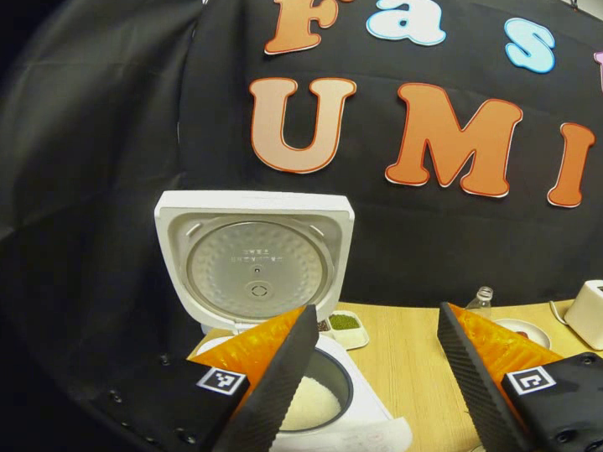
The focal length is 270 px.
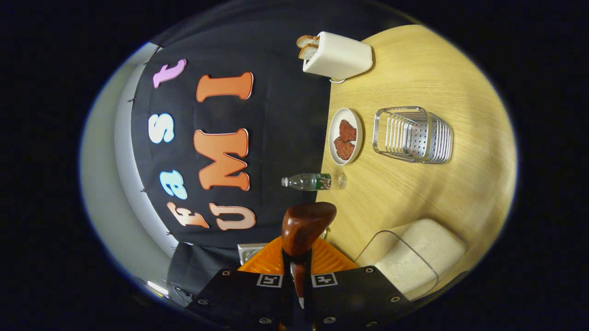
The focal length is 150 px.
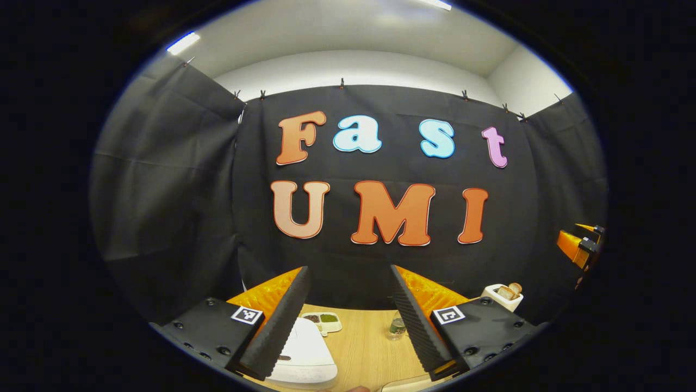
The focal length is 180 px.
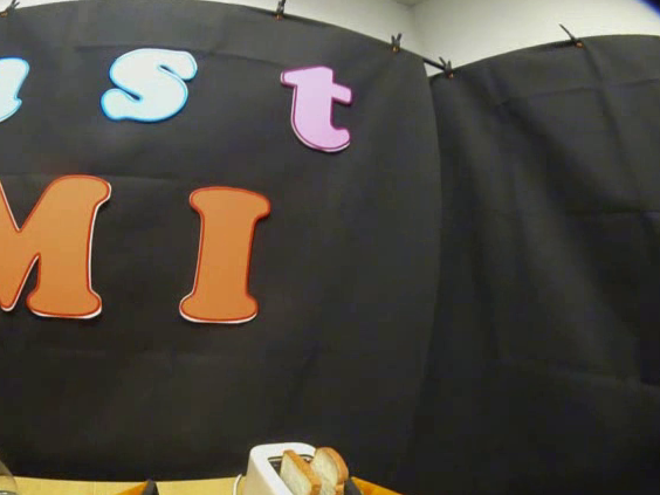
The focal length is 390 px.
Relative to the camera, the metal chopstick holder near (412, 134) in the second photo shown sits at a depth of 209 mm.
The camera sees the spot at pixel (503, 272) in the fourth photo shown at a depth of 820 mm.
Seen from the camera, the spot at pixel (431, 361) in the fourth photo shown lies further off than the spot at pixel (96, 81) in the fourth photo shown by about 290 mm.
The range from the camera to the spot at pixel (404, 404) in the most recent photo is 934 mm.
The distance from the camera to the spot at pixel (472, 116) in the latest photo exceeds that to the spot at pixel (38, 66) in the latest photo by 450 mm.
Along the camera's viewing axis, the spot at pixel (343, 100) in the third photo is 823 mm out.
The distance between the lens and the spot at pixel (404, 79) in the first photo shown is 563 mm.
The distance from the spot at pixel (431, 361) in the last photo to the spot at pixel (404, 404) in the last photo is 162 mm.
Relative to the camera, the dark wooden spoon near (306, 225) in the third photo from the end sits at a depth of 77 mm.
